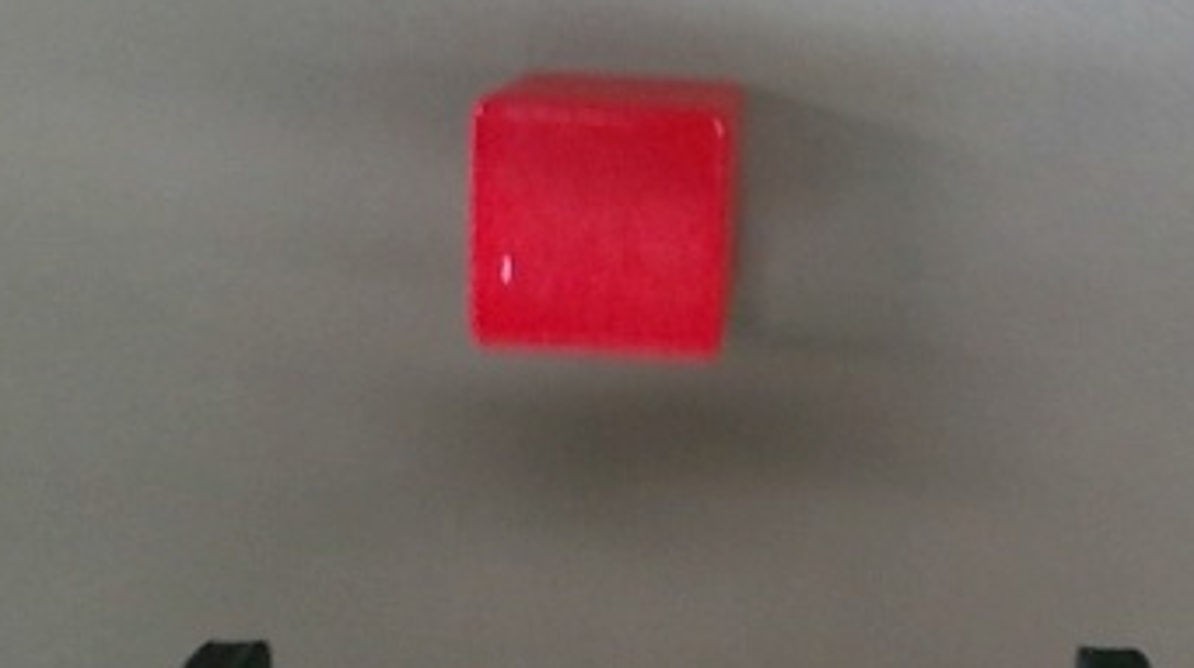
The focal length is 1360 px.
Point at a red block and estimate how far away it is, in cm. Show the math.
Pixel: (600, 169)
Edges: (472, 205), (734, 221)
Span in pixels = sqrt((734 - 472)**2 + (221 - 205)**2) = 262 px
Physical span ~ 5.1 cm
Depth = focal length * physical span / span in pixels = 1360 * 5.1 / 262 = 26.5 cm
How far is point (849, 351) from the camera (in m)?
0.317
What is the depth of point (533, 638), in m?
0.332
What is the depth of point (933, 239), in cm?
31.2
